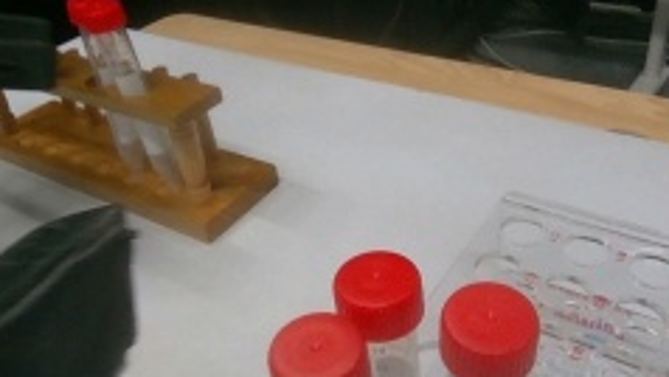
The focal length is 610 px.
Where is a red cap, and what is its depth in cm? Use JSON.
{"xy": [490, 330], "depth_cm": 12.6}
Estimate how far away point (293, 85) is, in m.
0.514
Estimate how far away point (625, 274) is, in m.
0.212
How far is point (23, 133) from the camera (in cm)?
46.3
